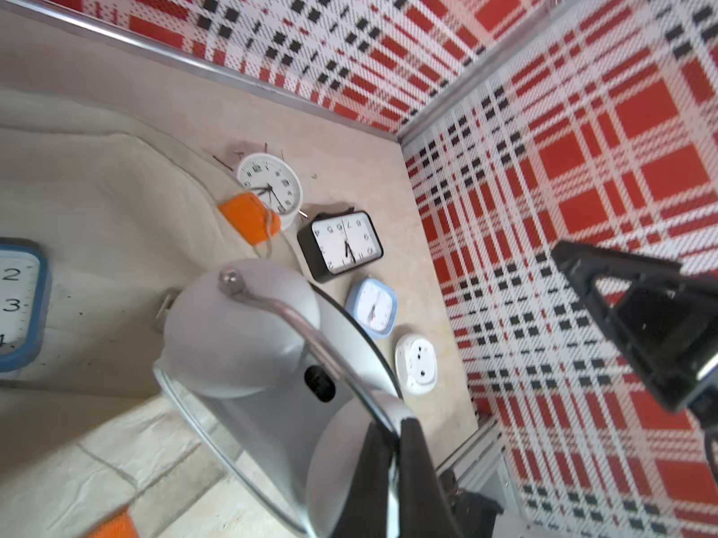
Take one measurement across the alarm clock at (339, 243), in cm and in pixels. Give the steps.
True size ≈ 10.1 cm
Endpoints: (327, 214), (350, 269)
Apparent size = √((350 − 327)² + (269 − 214)²) = 60 px
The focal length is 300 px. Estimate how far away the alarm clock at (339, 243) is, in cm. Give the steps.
Distance from the camera = focal length × true size / apparent size = 300 × 10.1 / 60 = 50.5 cm
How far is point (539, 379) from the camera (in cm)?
66.9
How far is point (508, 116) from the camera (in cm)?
67.8
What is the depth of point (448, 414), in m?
0.65
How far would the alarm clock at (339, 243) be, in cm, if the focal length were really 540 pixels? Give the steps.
Distance from the camera = focal length × true size / apparent size = 540 × 10.1 / 60 = 90.9 cm
